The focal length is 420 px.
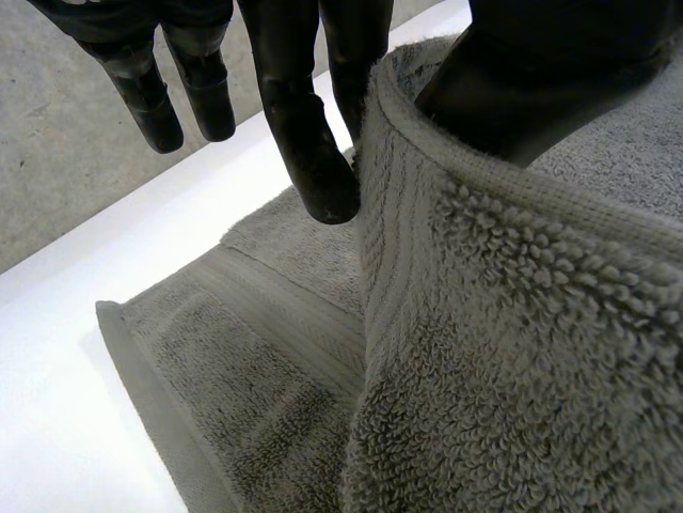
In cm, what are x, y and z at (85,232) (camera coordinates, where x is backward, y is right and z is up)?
(-54.1, -33.4, 3.6)

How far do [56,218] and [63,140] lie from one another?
10.5 cm

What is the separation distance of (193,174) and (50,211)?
0.193m

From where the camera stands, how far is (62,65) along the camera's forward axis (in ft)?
1.741

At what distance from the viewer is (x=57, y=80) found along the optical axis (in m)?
0.531

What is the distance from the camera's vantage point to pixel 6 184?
52.3cm

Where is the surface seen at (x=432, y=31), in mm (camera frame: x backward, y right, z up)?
(-778, 169, 427)

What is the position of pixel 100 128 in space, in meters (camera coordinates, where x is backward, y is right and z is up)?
(-0.574, -0.334, 0.181)

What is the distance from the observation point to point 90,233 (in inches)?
20.95

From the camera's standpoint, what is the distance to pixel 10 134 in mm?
513

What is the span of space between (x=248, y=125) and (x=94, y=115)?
0.216 meters

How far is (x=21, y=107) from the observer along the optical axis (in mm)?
515

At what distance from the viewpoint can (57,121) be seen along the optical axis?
541 mm

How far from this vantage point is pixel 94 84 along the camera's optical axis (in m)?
0.557

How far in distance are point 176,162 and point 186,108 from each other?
0.084 m

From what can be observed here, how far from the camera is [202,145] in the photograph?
2.175 feet
